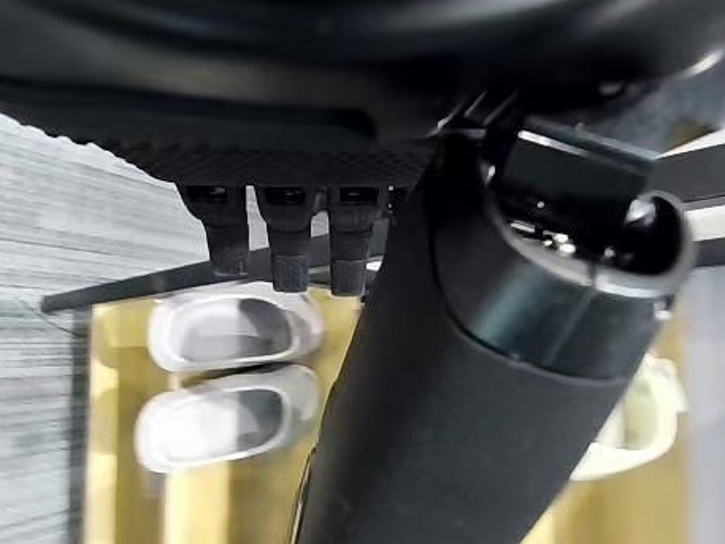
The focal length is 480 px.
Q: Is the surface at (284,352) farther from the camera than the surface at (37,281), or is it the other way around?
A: surface at (37,281)
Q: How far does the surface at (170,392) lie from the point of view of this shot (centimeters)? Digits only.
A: 51.1
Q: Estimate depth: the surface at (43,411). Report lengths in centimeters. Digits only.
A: 65.8
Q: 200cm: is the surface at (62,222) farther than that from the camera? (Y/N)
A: N
